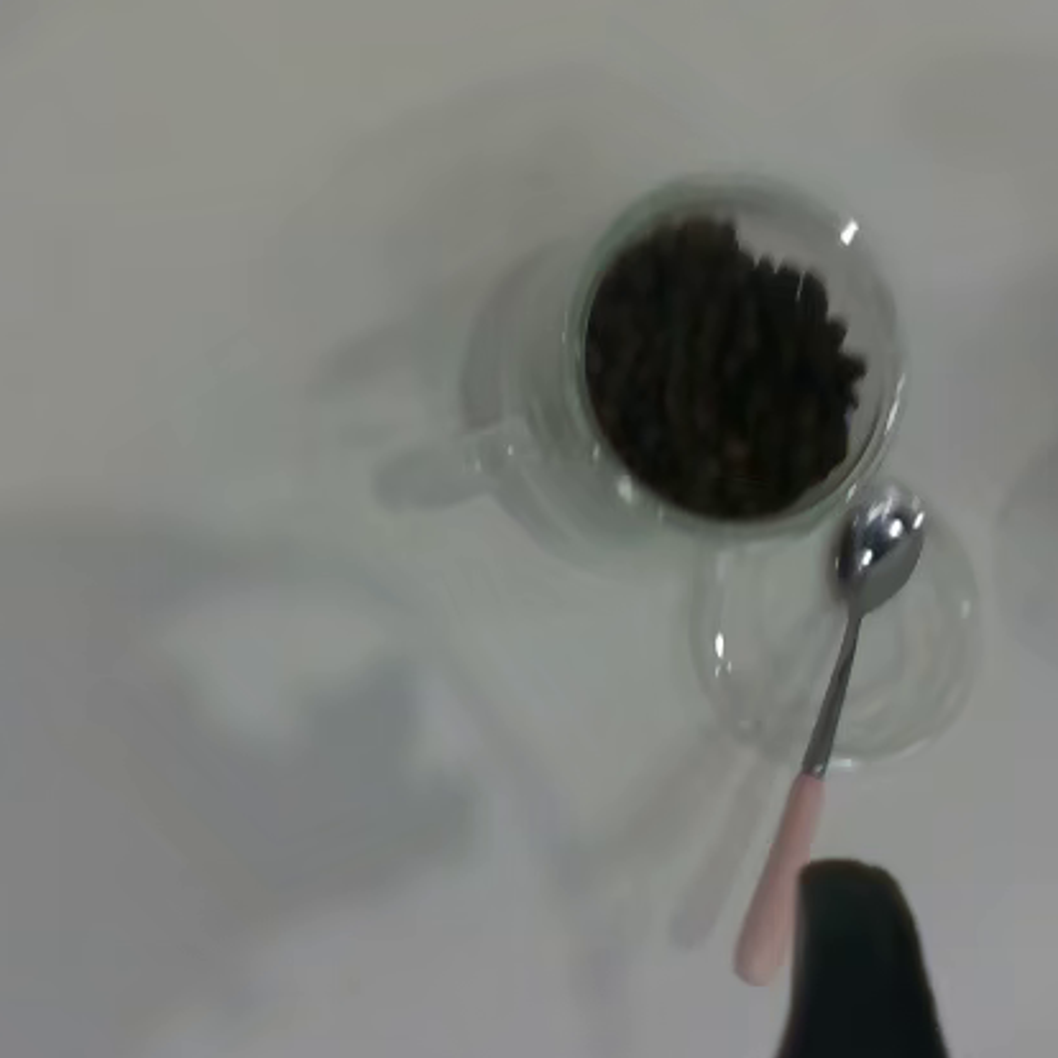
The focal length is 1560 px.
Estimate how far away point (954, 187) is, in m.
0.479
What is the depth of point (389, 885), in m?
0.433
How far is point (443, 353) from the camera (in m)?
0.440
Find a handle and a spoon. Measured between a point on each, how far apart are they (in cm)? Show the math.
Handle: at (767, 931), depth ≈ 45.9 cm
Spoon: at (880, 540), depth ≈ 46.9 cm
Offset across the image ≈ 12.0 cm
Depth offset = 46.9 - 45.9 = 1.0 cm
Straight-line distance = √(offset across the image² + depth offset²) = √(12.0² + 1.0²) = 12.0 cm
